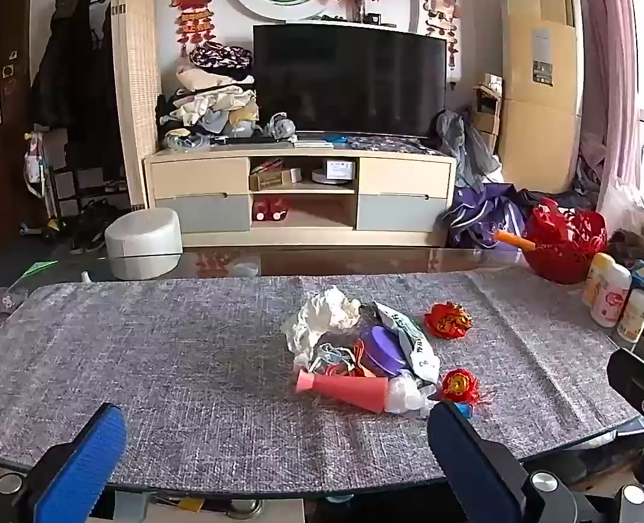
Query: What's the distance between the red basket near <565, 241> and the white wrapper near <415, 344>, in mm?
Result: 456
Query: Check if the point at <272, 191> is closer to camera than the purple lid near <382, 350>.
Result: no
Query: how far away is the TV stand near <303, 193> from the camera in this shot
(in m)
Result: 1.897
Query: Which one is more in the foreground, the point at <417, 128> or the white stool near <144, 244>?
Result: white stool near <144, 244>
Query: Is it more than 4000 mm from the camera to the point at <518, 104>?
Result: no
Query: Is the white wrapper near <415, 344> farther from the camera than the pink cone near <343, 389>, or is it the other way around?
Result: white wrapper
